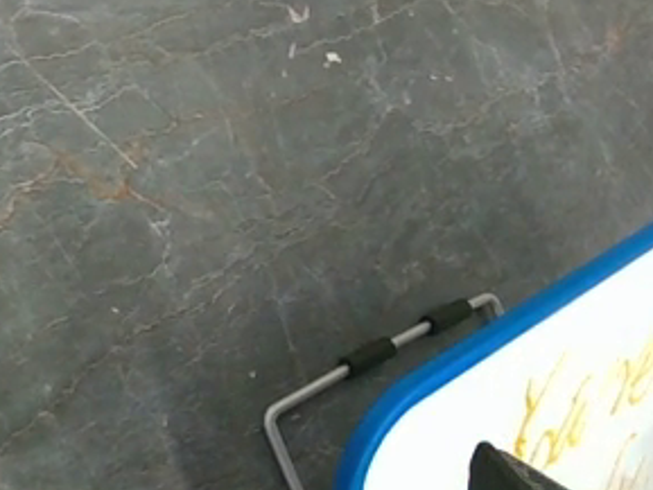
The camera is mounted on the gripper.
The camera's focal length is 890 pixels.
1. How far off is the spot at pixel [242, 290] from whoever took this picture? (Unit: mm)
356mm
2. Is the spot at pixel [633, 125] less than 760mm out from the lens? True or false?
true
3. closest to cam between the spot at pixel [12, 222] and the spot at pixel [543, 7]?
the spot at pixel [12, 222]
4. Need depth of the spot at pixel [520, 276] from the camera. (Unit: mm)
467mm
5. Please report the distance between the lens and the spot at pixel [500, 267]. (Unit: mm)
458mm
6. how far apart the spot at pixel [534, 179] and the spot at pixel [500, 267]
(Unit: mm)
61mm
